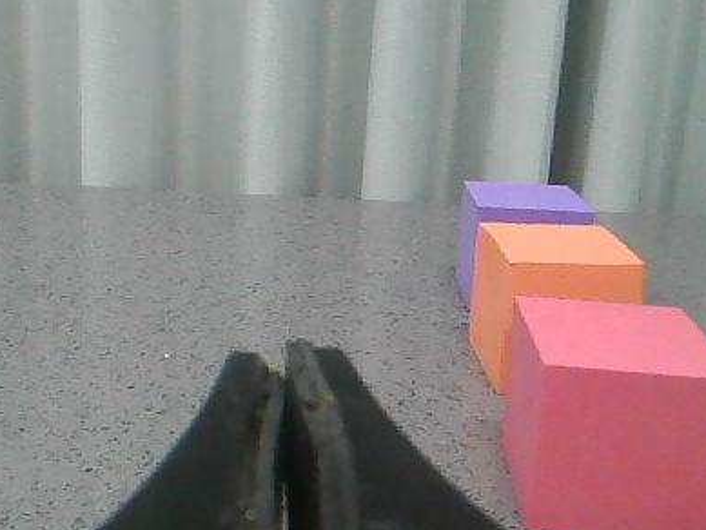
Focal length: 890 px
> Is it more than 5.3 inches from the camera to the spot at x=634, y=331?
yep
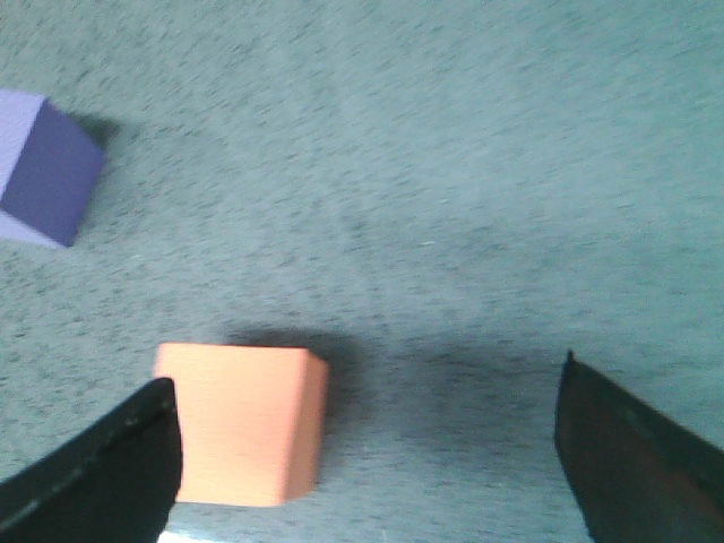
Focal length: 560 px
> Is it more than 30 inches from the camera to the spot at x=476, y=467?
nope
